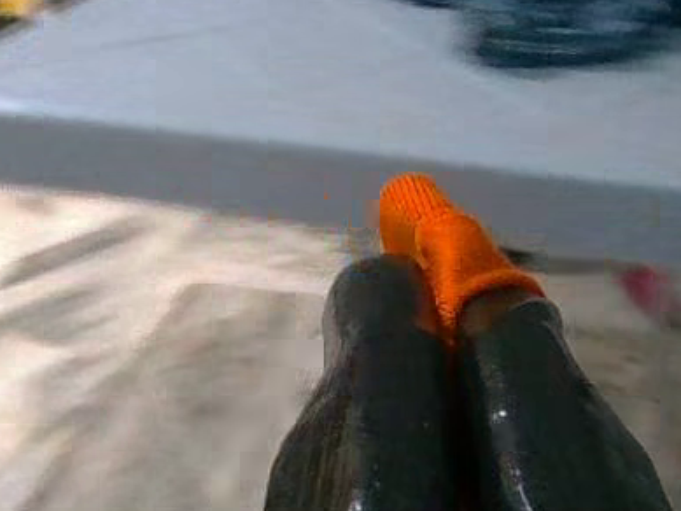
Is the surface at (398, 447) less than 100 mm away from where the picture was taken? Yep
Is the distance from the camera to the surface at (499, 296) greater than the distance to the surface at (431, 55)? Nope
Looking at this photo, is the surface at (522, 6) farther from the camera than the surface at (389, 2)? Nope
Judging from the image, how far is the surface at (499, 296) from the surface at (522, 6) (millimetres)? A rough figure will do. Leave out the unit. 421
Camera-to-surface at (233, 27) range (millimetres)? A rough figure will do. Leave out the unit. 469
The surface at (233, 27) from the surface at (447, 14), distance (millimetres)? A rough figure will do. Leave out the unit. 153
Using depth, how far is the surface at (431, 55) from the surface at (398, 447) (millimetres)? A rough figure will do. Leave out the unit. 399
